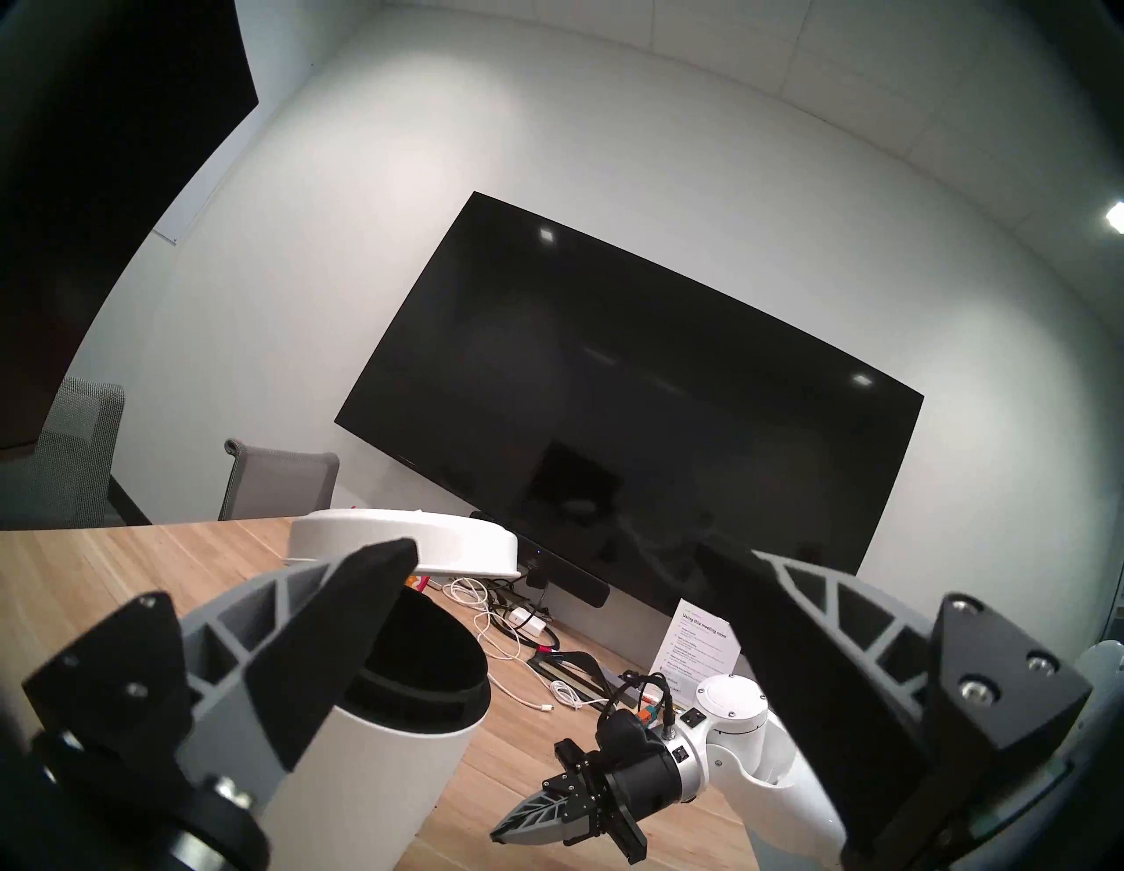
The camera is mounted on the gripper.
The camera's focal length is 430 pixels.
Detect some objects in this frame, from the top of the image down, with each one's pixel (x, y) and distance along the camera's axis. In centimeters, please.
1. large black television: [617, 411]; 128.6 cm
2. gray mesh chair: [263, 482]; 92.0 cm
3. black soundbar: [543, 566]; 121.8 cm
4. white cable: [469, 592]; 116.4 cm
5. white power adapter: [520, 617]; 111.4 cm
6. white paper sign: [697, 645]; 112.7 cm
7. white cable: [564, 693]; 86.1 cm
8. white round lid: [734, 698]; 39.9 cm
9. white trash can: [372, 775]; 21.5 cm

